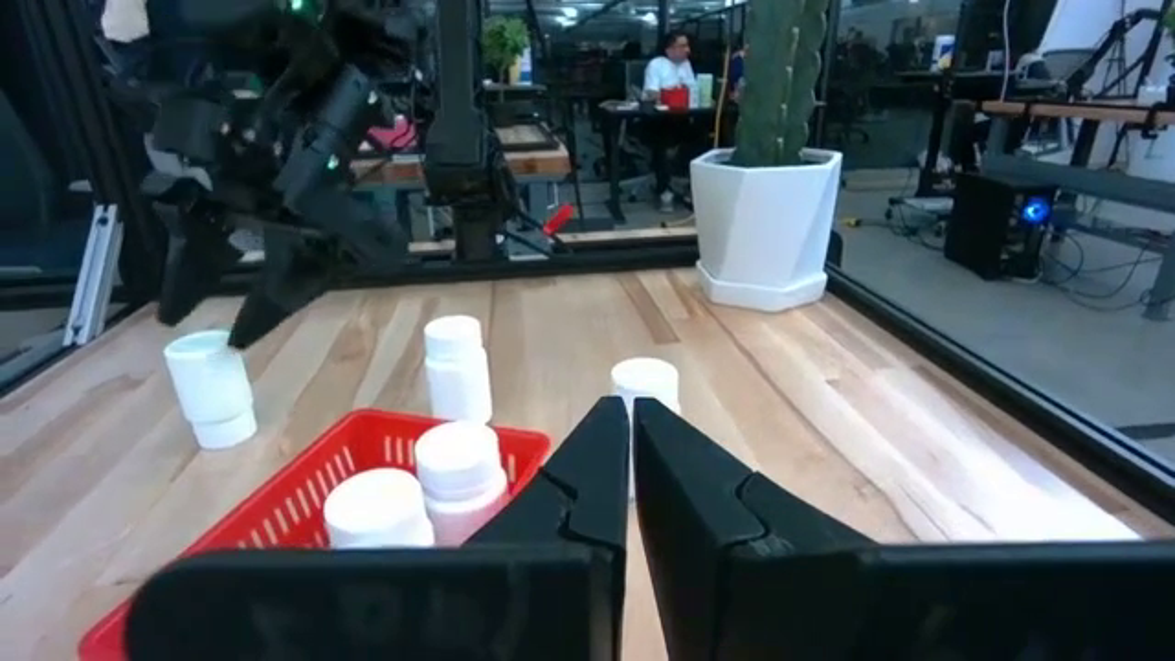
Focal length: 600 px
Question: Which of the cap near x=459, y=456 or the white bottle near x=454, y=351 could a straight wire from the camera reach using the shorter length?
Answer: the cap

Question: With +z pointing forward from the camera, does the white bottle near x=454, y=351 have the greater z coordinate compared with the cap near x=459, y=456?
Answer: yes

Question: Of the two upright gridlines in a rule-of-thirds overlay, which one, right or left, is closer to the basket near x=276, y=522?
Answer: left

